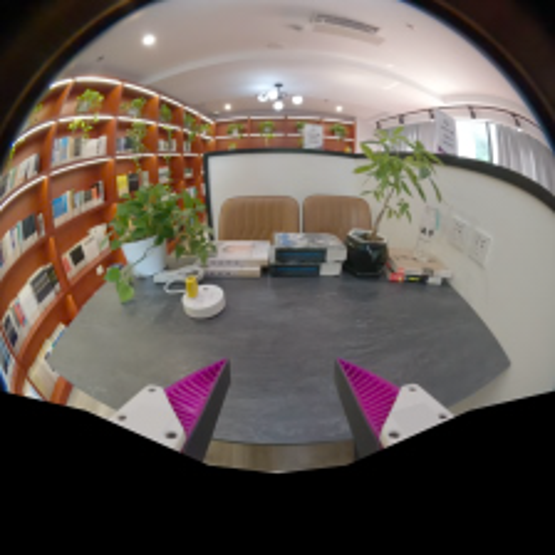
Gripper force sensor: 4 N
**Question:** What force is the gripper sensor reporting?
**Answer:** The gripper force sensor reports 4 N.

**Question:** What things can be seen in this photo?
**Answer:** There is a grey table with potted plants, books and a round white object on it, plus two brown chairs, bookshelves and ceiling lights.

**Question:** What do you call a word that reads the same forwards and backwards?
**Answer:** A palindrome

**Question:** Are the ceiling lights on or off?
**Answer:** On

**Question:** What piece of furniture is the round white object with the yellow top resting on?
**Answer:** Table

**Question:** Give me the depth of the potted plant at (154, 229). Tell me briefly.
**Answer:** Close to 55.3 cm.

